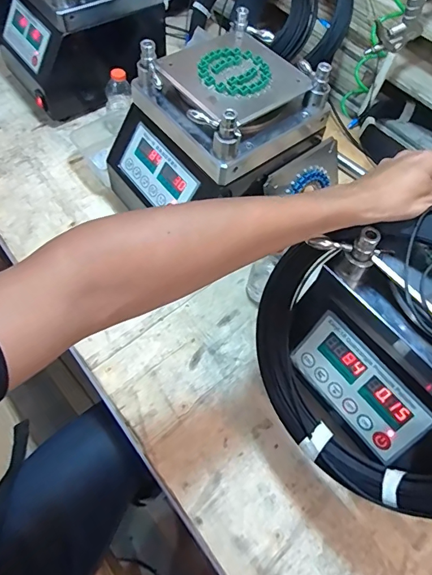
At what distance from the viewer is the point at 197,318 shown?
2.243ft

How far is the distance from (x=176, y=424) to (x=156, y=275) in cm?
36.6

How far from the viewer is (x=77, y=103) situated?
0.881m

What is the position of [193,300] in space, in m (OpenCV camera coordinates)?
(-0.035, 0.016, 0.695)

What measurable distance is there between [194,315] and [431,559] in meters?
0.420

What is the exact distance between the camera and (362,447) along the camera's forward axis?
516 millimetres

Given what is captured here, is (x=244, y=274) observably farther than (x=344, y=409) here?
Yes

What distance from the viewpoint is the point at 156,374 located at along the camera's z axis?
2.110 ft

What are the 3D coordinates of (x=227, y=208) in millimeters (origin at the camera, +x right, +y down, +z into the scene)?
(9, -63, 325)

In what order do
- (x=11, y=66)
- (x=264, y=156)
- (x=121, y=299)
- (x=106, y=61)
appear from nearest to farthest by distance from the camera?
1. (x=121, y=299)
2. (x=264, y=156)
3. (x=106, y=61)
4. (x=11, y=66)

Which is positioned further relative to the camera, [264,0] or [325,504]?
[264,0]

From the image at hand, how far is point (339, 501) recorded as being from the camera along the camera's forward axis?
1.919ft

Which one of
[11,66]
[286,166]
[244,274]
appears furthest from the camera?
[11,66]

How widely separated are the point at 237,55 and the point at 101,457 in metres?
0.598

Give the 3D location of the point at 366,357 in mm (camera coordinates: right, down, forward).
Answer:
(167, 74, 485)

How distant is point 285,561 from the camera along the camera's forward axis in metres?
0.558

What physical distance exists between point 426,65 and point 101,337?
905mm

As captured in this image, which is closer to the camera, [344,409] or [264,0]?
[344,409]

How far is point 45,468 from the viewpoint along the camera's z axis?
64.3cm

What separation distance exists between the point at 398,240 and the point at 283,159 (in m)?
0.262

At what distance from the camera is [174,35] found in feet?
3.224

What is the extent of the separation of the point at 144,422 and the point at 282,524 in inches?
8.25

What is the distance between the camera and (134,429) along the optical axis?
61.2cm
